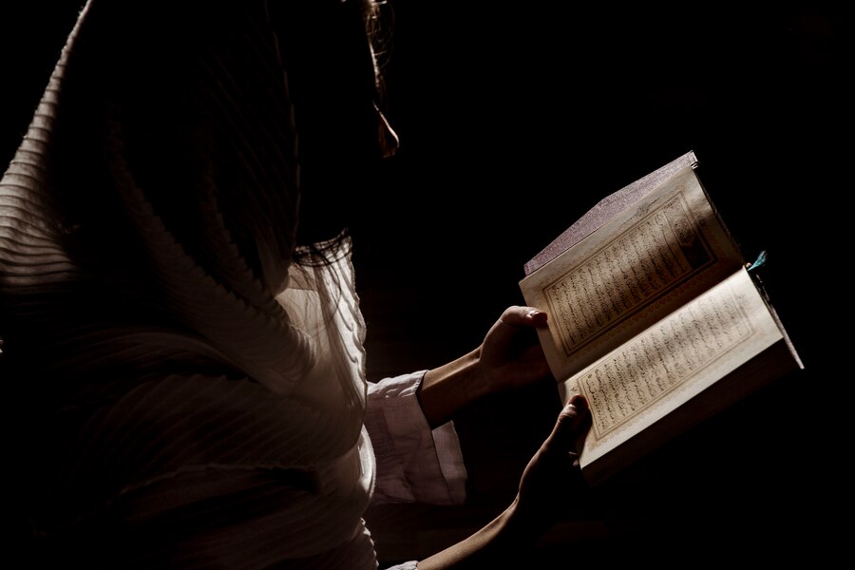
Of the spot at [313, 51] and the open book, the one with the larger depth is the open book.
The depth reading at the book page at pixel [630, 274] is ninety-three centimetres.
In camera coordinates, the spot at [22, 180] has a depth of seventy centimetres.
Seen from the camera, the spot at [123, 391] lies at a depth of seventy-six centimetres.
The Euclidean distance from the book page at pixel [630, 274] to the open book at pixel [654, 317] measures five centimetres.
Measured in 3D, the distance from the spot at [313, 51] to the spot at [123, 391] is twenty-nine centimetres.
